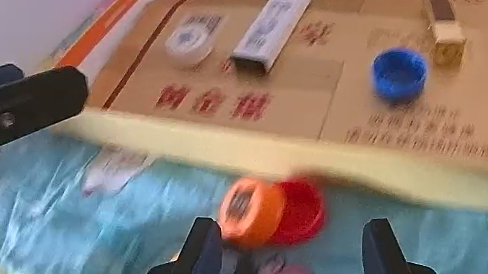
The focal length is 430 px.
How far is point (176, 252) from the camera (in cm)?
18.7
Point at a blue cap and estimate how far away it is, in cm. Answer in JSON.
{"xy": [399, 72], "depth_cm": 23.7}
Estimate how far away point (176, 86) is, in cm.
26.7
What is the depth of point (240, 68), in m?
0.265
